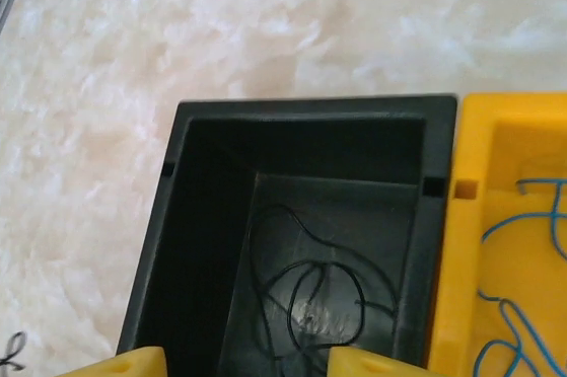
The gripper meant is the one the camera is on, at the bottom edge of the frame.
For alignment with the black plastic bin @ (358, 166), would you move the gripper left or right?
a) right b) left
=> a
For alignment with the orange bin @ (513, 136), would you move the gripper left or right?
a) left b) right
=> b
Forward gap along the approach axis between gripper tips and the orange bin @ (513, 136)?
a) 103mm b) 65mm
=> b
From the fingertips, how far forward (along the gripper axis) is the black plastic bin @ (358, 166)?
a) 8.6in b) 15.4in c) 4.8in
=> c
